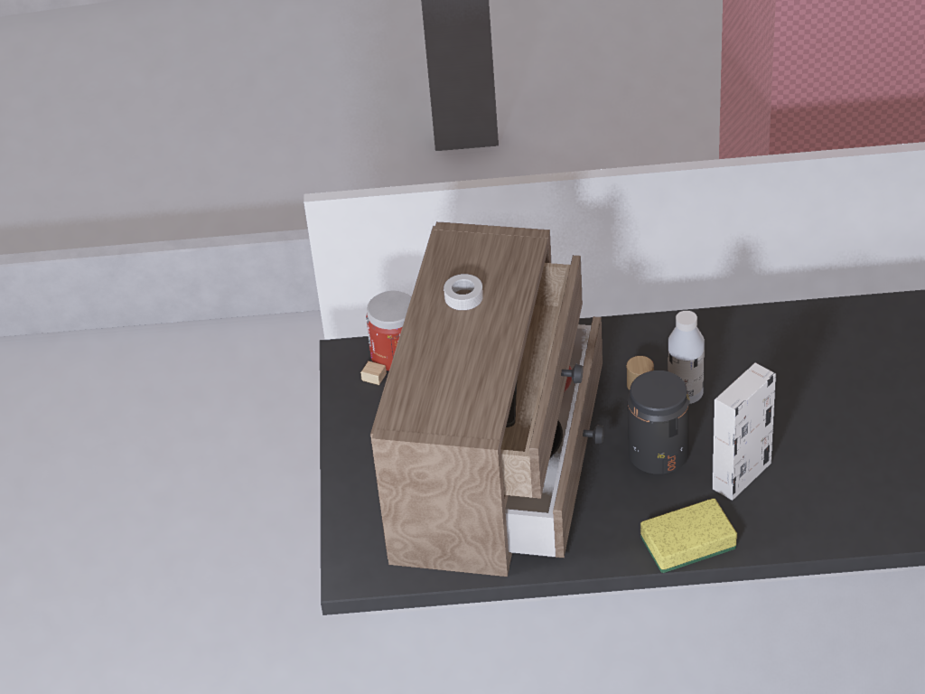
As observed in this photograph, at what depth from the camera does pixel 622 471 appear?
3.026m

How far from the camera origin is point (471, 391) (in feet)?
9.202

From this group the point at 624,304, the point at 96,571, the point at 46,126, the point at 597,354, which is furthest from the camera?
the point at 46,126

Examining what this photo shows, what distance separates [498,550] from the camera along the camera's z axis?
2.864 metres

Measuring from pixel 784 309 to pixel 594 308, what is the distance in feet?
1.251

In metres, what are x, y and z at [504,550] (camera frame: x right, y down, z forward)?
(0.057, 0.276, 2.861)

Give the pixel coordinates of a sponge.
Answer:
(688, 535)

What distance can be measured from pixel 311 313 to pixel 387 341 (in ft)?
4.984

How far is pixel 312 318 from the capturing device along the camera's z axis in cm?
464.2

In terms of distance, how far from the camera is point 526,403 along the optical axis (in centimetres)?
294.3

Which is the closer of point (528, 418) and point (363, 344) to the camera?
point (528, 418)

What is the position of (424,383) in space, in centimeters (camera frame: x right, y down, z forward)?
(-5.1, 4.9, 282.2)

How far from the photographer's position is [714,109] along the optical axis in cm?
508.5

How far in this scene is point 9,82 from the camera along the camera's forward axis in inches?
210.77

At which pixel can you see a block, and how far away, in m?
(373,372), 3.178 m

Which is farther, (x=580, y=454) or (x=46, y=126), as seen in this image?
(x=46, y=126)

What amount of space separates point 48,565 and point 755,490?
1728 mm

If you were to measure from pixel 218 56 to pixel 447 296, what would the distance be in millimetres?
2618

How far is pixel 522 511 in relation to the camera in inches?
112.33
